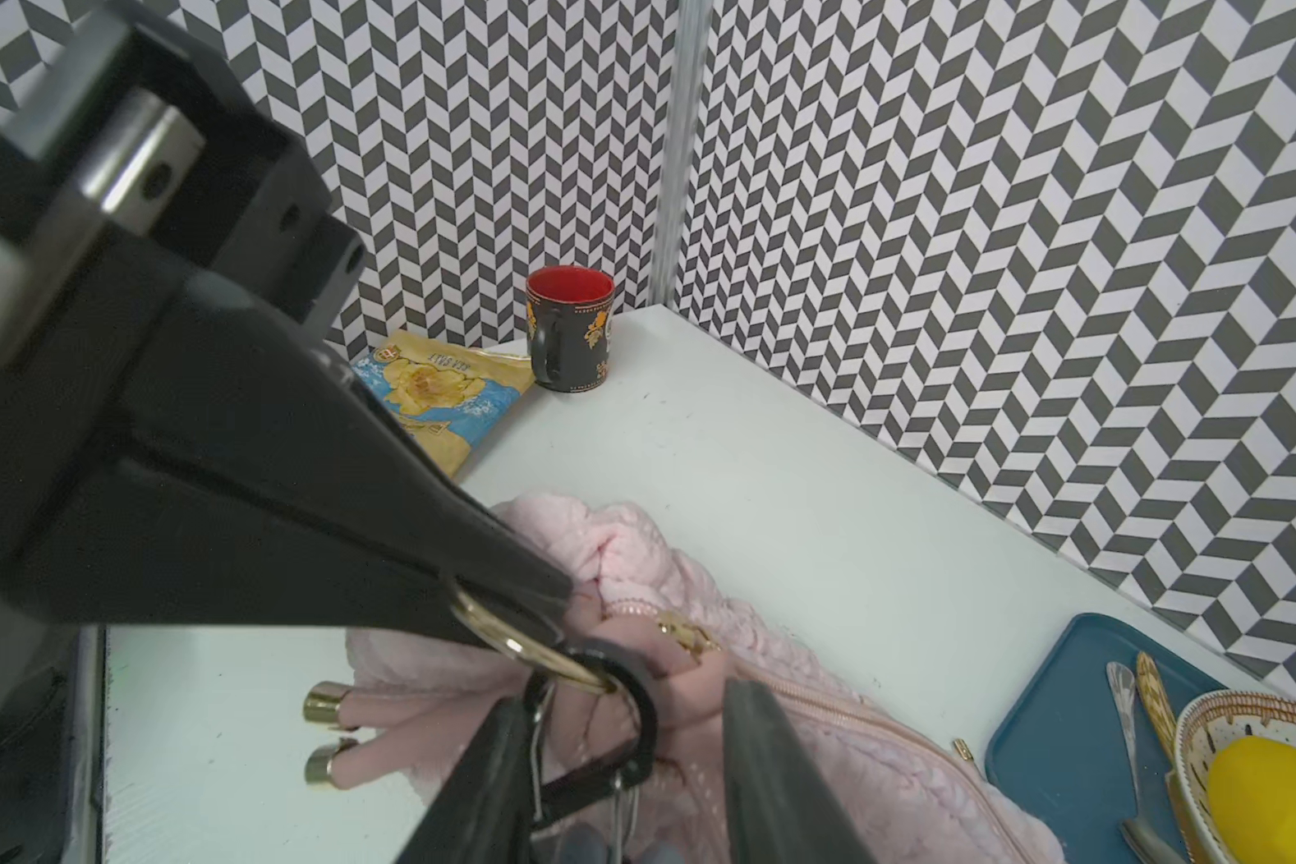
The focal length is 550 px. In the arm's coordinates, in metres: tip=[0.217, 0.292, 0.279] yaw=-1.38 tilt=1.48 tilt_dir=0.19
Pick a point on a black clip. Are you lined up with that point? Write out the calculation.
Black clip: at (641, 720)
Going straight down, the gripper lands at: (590, 779)
Gap right in the image ≈ 0.010 m
Gap up in the image ≈ 0.008 m
Image right, in the arm's axes = (cos(yaw), sin(yaw)) = (cos(-1.38), sin(-1.38)) = (0.190, -0.982)
Image up, in the arm's axes = (-sin(yaw), cos(yaw)) = (0.982, 0.190)
Move = gap right * image right + gap up * image up = 0.010 * (0.190, -0.982) + 0.008 * (0.982, 0.190) = (0.010, -0.008) m
New position = tip + move = (0.217, 0.292) + (0.010, -0.008) = (0.227, 0.284) m
Distance to move = sqrt(0.010^2 + (-0.008)^2) = 0.013 m
Lined up (within 0.02 m)? 0.013 < 0.02, so yes
